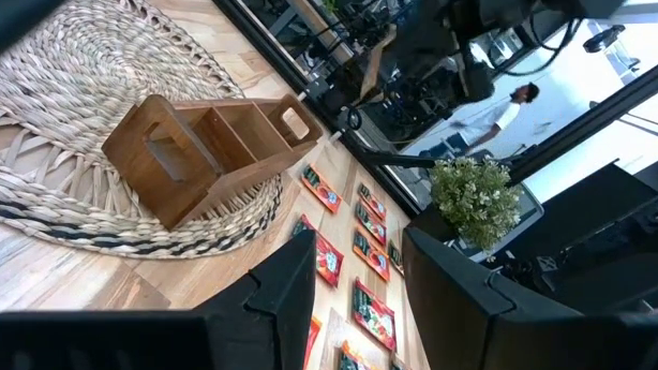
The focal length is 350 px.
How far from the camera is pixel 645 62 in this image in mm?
3680

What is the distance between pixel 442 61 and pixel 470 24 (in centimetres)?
5.3

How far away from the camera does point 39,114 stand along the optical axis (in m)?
0.228

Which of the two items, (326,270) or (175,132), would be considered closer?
(175,132)

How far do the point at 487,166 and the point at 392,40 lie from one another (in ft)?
1.194

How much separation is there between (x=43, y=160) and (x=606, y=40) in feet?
17.289

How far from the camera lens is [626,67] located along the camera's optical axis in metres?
3.834

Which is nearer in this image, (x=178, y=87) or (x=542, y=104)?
(x=178, y=87)

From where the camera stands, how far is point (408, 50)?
1.259 feet

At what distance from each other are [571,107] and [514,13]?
4.972m

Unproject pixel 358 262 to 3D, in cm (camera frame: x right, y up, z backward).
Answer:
(3.9, -10.2, -46.0)

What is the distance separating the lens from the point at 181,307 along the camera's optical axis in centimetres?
22.7

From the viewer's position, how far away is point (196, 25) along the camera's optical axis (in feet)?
1.760

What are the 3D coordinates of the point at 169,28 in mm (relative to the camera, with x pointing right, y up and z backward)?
(-207, 204, -450)

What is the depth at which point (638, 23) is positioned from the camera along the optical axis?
3728mm

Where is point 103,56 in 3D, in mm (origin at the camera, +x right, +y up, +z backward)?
(-204, 116, -311)

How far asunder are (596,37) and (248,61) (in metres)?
4.894

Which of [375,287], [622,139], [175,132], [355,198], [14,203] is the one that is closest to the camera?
[14,203]

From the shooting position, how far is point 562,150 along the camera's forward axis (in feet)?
2.222

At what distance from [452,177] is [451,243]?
16.3cm

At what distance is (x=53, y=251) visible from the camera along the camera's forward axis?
189 millimetres

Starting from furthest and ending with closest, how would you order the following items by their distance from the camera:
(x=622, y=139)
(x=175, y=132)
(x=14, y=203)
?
(x=622, y=139), (x=175, y=132), (x=14, y=203)

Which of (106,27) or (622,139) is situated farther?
(622,139)
